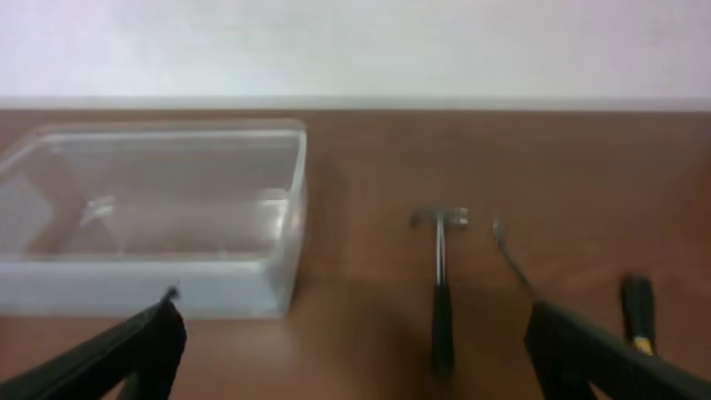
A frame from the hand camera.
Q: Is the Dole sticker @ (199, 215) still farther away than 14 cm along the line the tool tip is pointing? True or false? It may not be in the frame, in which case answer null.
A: null
